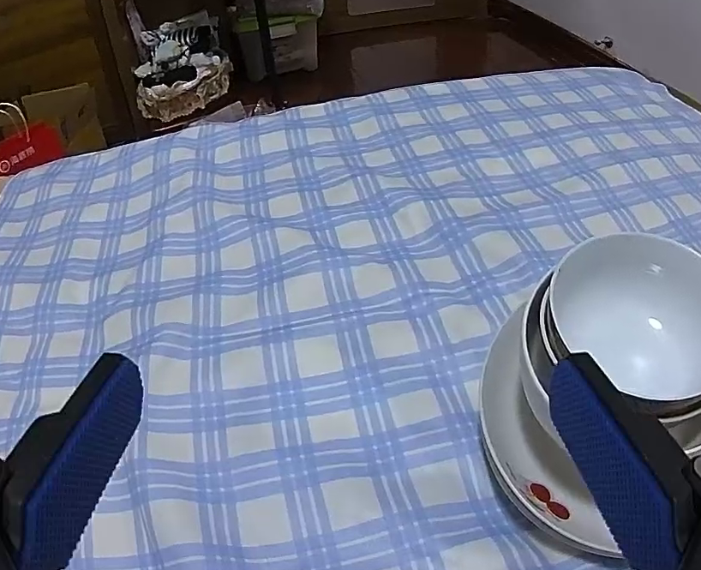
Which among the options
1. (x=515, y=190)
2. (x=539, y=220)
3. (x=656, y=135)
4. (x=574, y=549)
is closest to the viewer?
(x=574, y=549)

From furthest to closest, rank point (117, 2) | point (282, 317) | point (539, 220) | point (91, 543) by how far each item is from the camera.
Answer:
point (117, 2)
point (539, 220)
point (282, 317)
point (91, 543)

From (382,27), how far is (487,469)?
7.112 feet

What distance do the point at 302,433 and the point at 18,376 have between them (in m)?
0.225

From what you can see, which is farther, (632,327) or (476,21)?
(476,21)

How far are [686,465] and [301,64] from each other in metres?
1.834

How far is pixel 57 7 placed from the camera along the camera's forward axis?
3.836 feet

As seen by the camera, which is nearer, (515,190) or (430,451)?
(430,451)

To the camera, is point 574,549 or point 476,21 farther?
point 476,21

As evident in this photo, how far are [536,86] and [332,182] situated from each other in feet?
1.004

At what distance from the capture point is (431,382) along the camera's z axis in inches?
12.82

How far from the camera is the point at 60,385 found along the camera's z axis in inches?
13.41

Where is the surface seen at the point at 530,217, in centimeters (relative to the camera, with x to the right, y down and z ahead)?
(14.7, -5.3, 41.4)

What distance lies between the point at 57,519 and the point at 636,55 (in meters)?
1.829

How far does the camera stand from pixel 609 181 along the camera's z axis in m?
0.440

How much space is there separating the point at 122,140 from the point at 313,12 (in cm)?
74.2

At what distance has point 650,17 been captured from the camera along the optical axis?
1283 millimetres

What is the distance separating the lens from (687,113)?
21.58 inches

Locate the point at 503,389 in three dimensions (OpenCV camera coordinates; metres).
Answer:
(0.086, 0.061, 0.289)

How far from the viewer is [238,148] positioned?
53.8cm

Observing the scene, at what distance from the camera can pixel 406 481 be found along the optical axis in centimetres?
28.1

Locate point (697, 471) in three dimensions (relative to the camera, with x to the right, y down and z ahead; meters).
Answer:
(0.054, 0.031, 0.067)

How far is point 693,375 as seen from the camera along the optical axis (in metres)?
0.214
